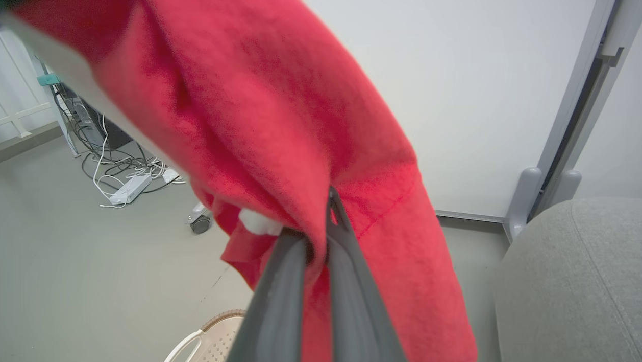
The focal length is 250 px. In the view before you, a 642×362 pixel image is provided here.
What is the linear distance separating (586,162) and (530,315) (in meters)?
0.437

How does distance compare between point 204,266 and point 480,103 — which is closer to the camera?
point 480,103

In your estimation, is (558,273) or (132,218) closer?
(558,273)

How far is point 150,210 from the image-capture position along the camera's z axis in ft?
3.271

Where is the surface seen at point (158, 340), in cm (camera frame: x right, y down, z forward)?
(-38.3, 37.5, 56.8)

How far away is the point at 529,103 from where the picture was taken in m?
0.499

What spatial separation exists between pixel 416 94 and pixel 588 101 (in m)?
0.331

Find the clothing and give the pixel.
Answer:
[281, 114]

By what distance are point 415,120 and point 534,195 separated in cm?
35.5

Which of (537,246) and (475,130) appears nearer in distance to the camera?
(537,246)

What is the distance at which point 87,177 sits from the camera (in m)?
1.298

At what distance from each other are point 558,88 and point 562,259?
1.216 ft

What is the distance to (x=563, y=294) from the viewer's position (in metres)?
0.272

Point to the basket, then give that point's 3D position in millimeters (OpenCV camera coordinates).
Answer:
(215,335), at (-191, 278, 442)

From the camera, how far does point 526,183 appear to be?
1.940 ft

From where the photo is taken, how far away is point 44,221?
101.6 centimetres

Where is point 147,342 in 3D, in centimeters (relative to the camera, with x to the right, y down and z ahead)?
(-40.8, 38.1, 56.5)

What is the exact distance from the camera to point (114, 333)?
0.590 meters

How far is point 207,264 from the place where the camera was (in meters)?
0.745
